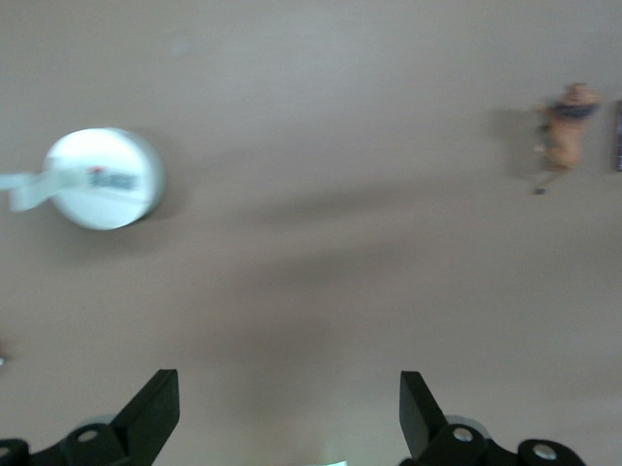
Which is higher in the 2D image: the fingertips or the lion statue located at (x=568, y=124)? the lion statue located at (x=568, y=124)
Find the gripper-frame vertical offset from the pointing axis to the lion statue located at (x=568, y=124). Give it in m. 0.164 m up
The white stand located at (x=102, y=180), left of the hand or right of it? left
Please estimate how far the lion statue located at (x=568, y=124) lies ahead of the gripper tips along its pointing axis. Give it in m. ~0.265 m
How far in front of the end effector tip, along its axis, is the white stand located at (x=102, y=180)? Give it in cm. ~28.4 cm
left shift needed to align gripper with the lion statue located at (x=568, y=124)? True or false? false
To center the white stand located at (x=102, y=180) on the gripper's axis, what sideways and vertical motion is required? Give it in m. 0.238 m left, 0.105 m up
